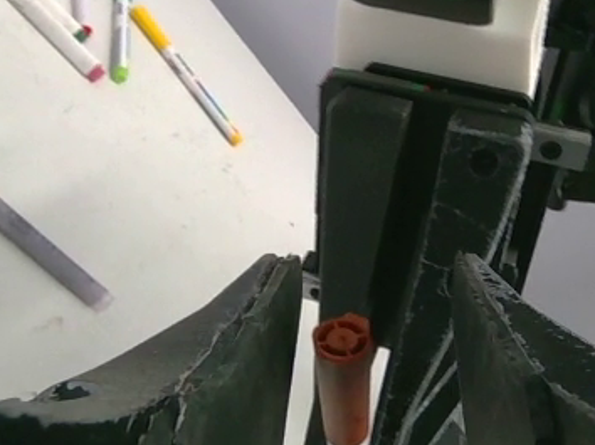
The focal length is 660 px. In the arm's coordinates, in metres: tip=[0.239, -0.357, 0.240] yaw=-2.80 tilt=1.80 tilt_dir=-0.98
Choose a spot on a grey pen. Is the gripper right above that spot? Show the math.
Grey pen: pixel (12, 224)
Where the gripper would land: below the image
Offset right in the image ~ -0.058 m
Offset up in the image ~ 0.160 m
Image right, in the arm's axes = (cos(yaw), sin(yaw)) = (cos(-2.80), sin(-2.80)) = (-0.942, -0.335)
Image up, in the arm's axes = (-sin(yaw), cos(yaw)) = (0.335, -0.942)
Move = offset right * image right + offset up * image up = -0.058 * (-0.942, -0.335) + 0.160 * (0.335, -0.942) = (0.108, -0.131) m
New position = tip + move = (0.239, -0.357) + (0.108, -0.131) = (0.347, -0.488) m
Length of the move = sqrt(0.108**2 + (-0.131)**2) = 0.170 m
Lined up (within 0.02 m)? 0.170 >= 0.02, so no
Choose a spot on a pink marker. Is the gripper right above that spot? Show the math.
Pink marker: pixel (29, 7)
Where the gripper would land: below the image
Offset right in the image ~ -0.140 m
Offset up in the image ~ 0.322 m
Image right, in the arm's axes = (cos(yaw), sin(yaw)) = (cos(-2.80), sin(-2.80)) = (-0.942, -0.335)
Image up, in the arm's axes = (-sin(yaw), cos(yaw)) = (0.335, -0.942)
Move = offset right * image right + offset up * image up = -0.140 * (-0.942, -0.335) + 0.322 * (0.335, -0.942) = (0.240, -0.256) m
New position = tip + move = (0.239, -0.357) + (0.240, -0.256) = (0.479, -0.613) m
Length of the move = sqrt(0.240**2 + (-0.256)**2) = 0.351 m
Lined up (within 0.02 m)? 0.351 >= 0.02, so no
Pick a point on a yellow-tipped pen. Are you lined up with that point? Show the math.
Yellow-tipped pen: pixel (185, 74)
Where the gripper would land: below the image
Offset right in the image ~ -0.033 m
Offset up in the image ~ 0.401 m
Image right, in the arm's axes = (cos(yaw), sin(yaw)) = (cos(-2.80), sin(-2.80)) = (-0.942, -0.335)
Image up, in the arm's axes = (-sin(yaw), cos(yaw)) = (0.335, -0.942)
Move = offset right * image right + offset up * image up = -0.033 * (-0.942, -0.335) + 0.401 * (0.335, -0.942) = (0.165, -0.367) m
New position = tip + move = (0.239, -0.357) + (0.165, -0.367) = (0.404, -0.724) m
Length of the move = sqrt(0.165**2 + (-0.367)**2) = 0.402 m
Lined up (within 0.02 m)? 0.402 >= 0.02, so no
